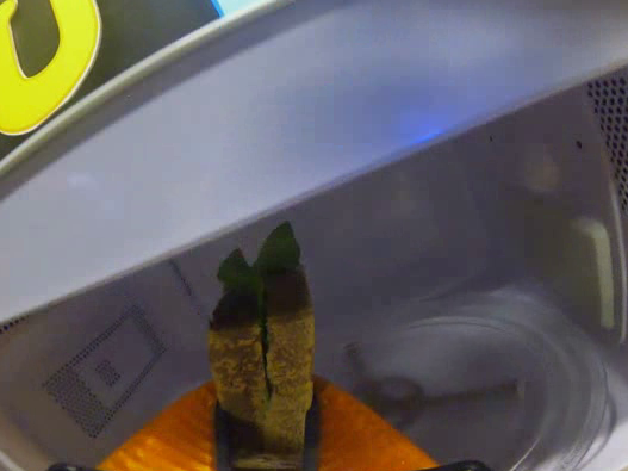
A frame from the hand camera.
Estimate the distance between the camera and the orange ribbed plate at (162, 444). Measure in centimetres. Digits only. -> 8.6
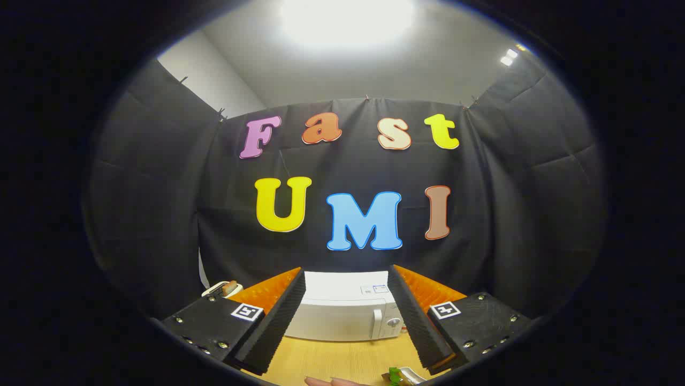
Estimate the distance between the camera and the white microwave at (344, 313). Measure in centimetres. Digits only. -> 39.1
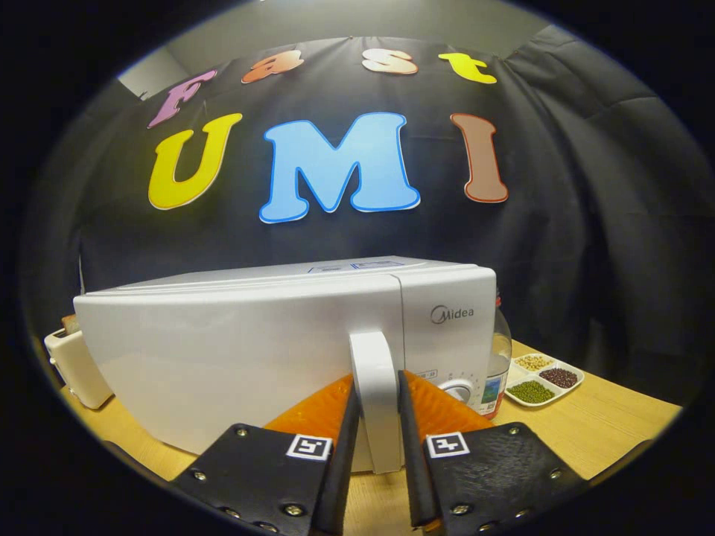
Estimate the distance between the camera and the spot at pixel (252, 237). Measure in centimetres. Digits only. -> 49.2
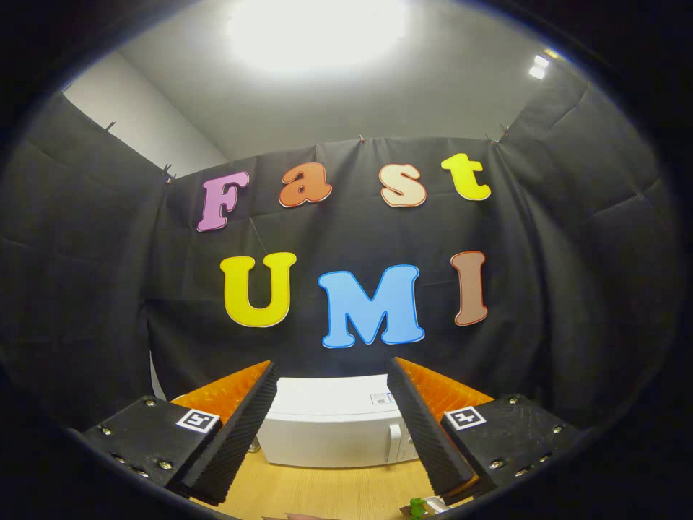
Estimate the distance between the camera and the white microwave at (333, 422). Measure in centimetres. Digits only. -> 37.1
